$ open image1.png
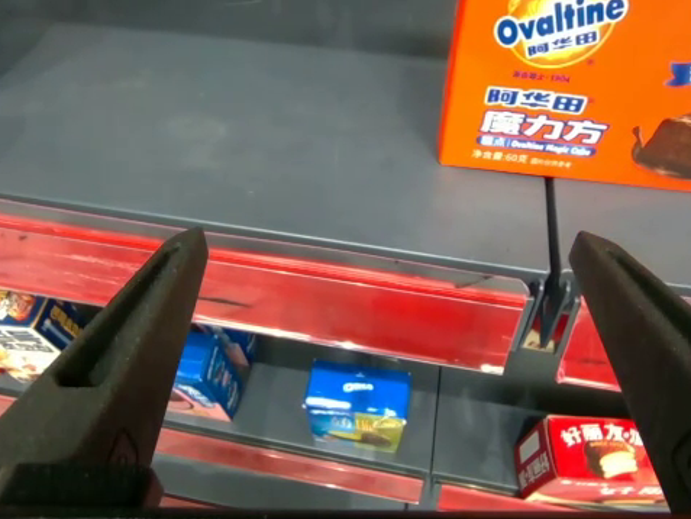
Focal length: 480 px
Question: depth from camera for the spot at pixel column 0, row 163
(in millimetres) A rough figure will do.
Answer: 235 millimetres.

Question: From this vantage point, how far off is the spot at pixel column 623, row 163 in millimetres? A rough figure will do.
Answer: 203 millimetres.

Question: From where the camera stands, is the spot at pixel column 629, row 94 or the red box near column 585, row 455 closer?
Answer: The spot at pixel column 629, row 94.

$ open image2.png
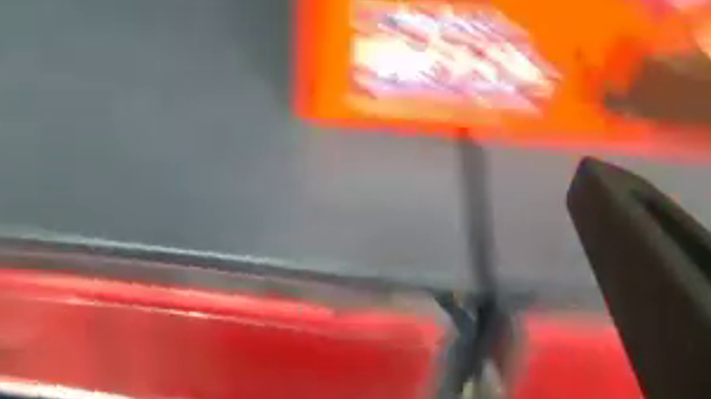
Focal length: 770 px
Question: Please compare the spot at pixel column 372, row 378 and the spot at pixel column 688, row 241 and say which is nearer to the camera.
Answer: The spot at pixel column 688, row 241.

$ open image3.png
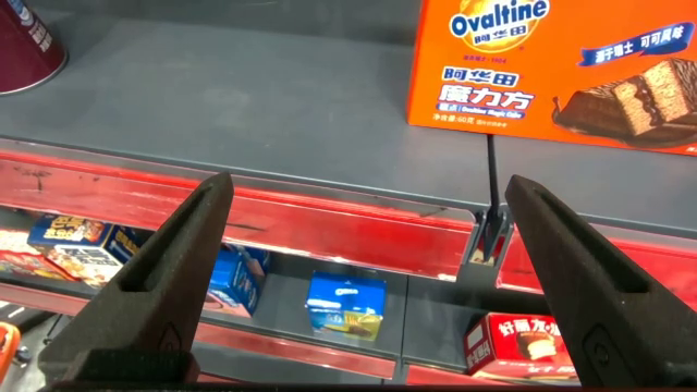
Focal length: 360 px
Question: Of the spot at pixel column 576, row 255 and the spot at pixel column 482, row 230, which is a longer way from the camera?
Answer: The spot at pixel column 482, row 230.

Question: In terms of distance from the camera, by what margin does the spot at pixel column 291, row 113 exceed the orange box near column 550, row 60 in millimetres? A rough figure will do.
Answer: 58 millimetres.

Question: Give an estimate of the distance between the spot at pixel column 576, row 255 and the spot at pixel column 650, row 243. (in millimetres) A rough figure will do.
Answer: 133 millimetres.

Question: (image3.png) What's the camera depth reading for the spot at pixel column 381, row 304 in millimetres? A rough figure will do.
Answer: 452 millimetres.

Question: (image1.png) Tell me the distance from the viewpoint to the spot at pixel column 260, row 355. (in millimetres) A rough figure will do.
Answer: 622 millimetres.

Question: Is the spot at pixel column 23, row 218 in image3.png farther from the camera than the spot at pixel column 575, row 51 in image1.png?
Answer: Yes.

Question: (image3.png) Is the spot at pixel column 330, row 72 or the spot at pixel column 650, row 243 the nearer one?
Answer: The spot at pixel column 650, row 243.

